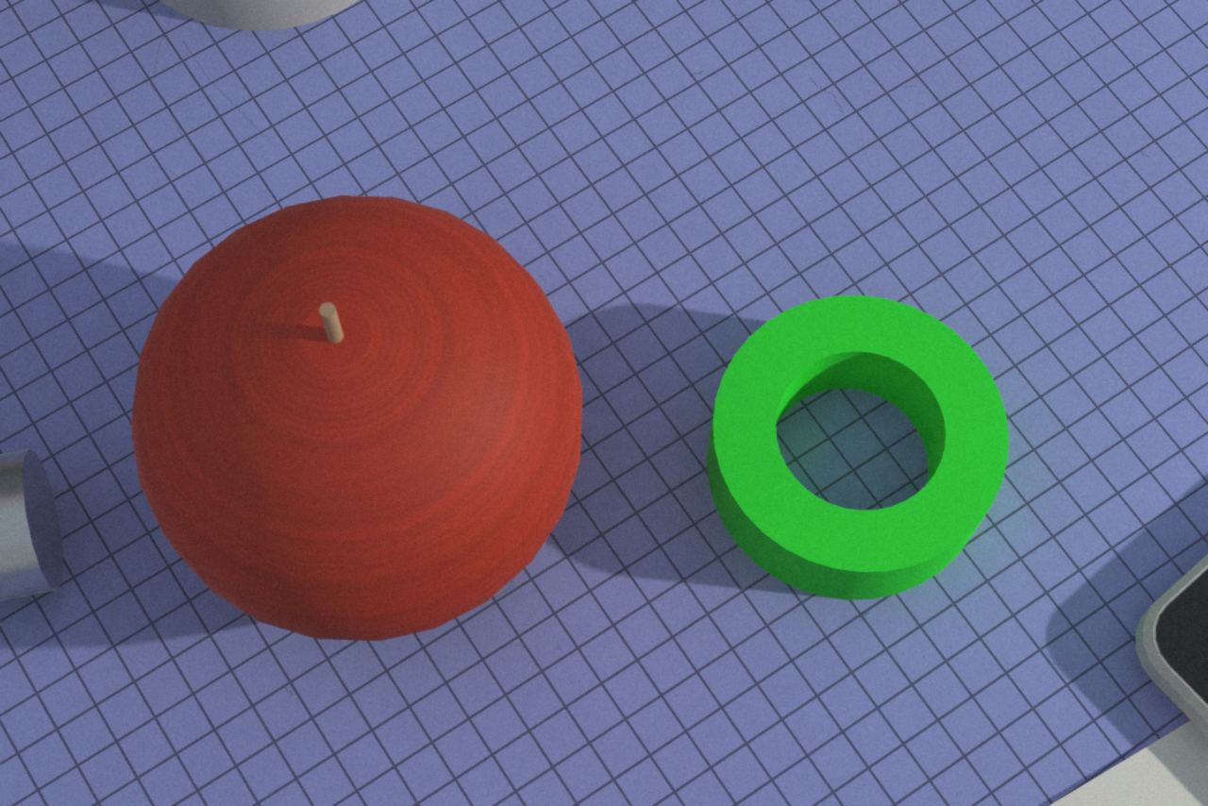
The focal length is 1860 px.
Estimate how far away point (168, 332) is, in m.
0.310
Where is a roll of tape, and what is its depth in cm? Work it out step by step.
Pixel: (887, 369)
Edges: (786, 583), (921, 312)
Span in pixels = sqrt((921 - 786)^2 + (583 - 312)^2) = 303 px
Real span ≈ 5.8 cm
Depth = focal length * real span / span in pixels = 1860 * 5.8 / 303 = 35.6 cm
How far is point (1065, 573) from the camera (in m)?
0.361
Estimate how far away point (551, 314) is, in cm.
32.3
